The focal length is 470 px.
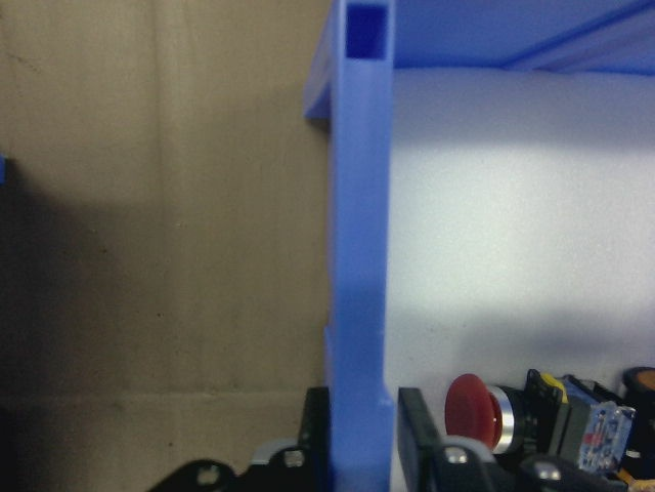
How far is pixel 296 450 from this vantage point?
0.386 feet

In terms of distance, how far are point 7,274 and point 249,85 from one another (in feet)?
0.498

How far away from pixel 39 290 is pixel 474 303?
0.721 ft

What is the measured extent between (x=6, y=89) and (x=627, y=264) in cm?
32.6

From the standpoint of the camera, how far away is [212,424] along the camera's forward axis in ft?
0.838

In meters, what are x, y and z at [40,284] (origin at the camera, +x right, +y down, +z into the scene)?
(-0.146, 0.020, 0.236)

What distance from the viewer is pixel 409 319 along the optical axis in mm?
241

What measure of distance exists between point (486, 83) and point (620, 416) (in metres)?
0.170

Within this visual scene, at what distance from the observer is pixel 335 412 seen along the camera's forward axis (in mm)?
116

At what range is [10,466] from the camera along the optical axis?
0.248 meters

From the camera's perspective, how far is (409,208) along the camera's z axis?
23.0cm

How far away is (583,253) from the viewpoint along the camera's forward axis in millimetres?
249

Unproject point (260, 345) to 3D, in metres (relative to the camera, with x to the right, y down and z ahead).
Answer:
(-0.038, 0.054, 0.253)

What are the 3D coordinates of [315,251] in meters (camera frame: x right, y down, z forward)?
(-0.008, 0.003, 0.251)

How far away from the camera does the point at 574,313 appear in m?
0.253

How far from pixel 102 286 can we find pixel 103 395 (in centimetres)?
5.8

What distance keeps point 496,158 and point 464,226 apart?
3.6 cm

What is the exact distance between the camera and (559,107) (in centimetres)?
23.3
